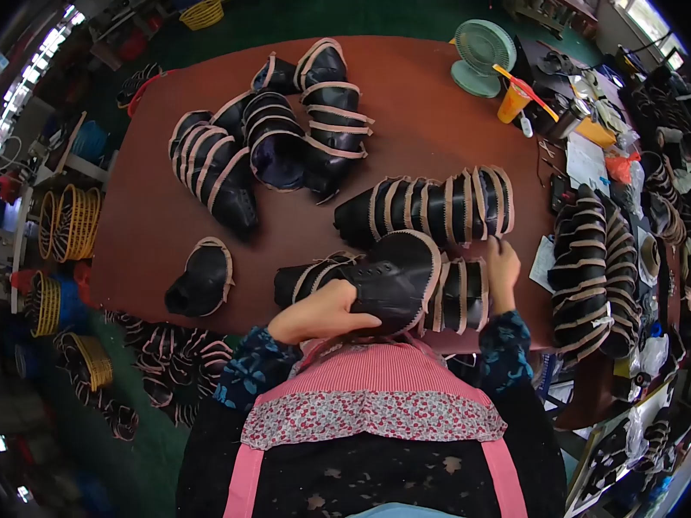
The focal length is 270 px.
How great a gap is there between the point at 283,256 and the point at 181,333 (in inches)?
37.12

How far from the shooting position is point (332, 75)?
674 millimetres

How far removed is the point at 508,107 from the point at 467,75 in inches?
8.27

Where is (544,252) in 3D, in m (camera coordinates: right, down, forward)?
(0.615, -0.026, 0.650)

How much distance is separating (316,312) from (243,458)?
0.660 ft

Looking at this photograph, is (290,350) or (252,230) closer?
(290,350)

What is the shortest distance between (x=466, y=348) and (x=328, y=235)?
513mm

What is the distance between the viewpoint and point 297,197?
2.419ft

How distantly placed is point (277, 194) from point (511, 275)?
638mm

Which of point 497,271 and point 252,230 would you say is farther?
point 252,230

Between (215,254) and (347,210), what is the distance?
1.291 feet

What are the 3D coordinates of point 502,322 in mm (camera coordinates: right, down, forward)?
(290, 114, 417)

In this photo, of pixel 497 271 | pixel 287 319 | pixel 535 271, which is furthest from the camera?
pixel 535 271

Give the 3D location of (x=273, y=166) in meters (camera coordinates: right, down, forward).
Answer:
(-0.211, -0.274, 0.734)

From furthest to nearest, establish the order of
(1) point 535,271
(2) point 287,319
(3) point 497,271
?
1. (1) point 535,271
2. (3) point 497,271
3. (2) point 287,319

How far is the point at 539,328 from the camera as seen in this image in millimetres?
635

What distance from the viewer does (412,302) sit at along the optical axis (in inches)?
16.31

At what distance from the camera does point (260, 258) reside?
0.709 meters

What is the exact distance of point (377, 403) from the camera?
24.0 cm

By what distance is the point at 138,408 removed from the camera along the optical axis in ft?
4.410

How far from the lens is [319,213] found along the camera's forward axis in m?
0.729

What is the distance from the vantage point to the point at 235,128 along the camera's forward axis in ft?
2.291

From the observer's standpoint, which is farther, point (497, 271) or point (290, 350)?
point (497, 271)
